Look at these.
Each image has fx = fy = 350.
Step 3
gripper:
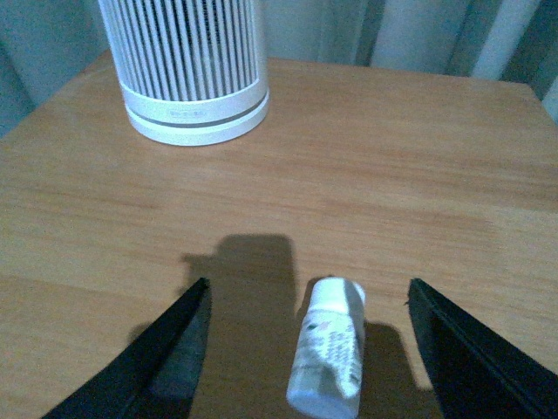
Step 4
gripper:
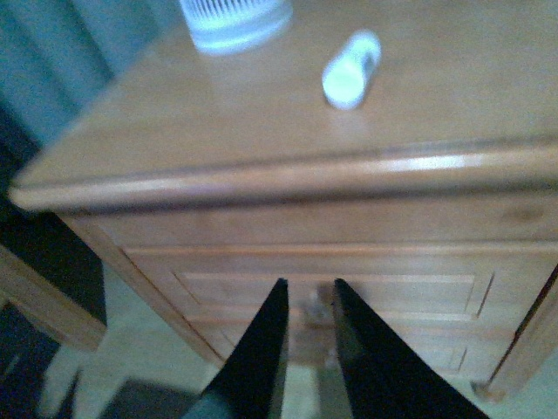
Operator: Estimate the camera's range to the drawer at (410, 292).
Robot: Roughly 0.297 m.
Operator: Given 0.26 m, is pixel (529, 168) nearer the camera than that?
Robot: Yes.
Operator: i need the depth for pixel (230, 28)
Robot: I'd say 0.367 m.
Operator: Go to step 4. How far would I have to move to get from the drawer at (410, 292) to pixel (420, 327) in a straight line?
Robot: roughly 0.068 m
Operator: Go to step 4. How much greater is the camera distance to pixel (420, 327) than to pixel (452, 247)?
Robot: by 0.098 m
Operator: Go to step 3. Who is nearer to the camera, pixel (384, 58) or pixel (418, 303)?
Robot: That's pixel (418, 303).
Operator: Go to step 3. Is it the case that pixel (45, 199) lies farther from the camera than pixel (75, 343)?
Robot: Yes.
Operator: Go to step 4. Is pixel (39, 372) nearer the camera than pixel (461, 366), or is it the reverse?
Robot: Looks like pixel (461, 366).
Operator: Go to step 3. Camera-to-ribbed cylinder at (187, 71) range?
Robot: The depth is 0.238 m.
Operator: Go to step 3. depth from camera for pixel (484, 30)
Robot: Close to 0.377 m.
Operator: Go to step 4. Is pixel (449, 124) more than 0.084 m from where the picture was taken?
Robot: Yes.
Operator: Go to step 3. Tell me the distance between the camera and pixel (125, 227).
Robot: 0.211 m, roughly.
